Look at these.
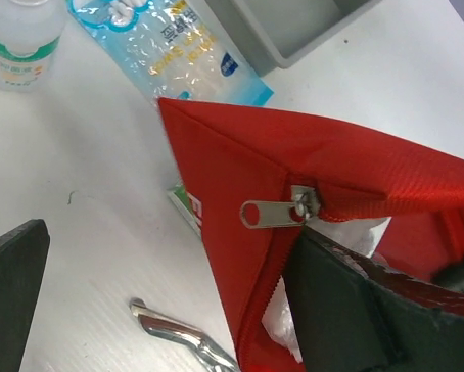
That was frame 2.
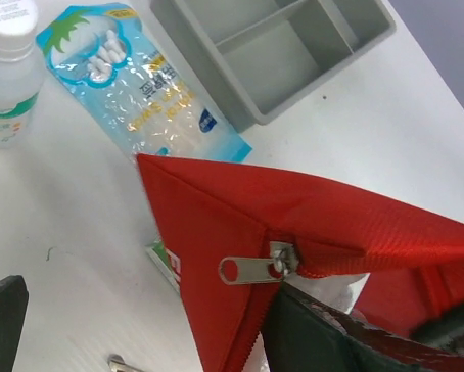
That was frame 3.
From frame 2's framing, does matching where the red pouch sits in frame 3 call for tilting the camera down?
no
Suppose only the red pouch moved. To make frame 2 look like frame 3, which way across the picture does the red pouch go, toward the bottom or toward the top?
toward the bottom
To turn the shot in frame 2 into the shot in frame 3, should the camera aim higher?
yes
